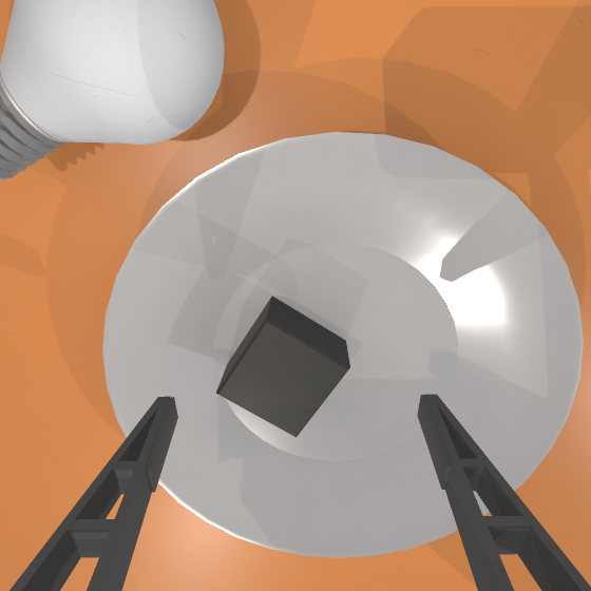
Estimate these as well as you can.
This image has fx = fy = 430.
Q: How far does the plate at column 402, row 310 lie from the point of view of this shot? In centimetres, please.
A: 17.2
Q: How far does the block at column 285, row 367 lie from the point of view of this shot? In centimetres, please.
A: 15.5
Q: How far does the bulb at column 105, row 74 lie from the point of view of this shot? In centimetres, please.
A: 10.4
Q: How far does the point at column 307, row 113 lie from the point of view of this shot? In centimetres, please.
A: 15.3
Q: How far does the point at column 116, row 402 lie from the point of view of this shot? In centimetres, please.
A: 17.2
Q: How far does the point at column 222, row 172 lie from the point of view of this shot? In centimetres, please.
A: 14.0
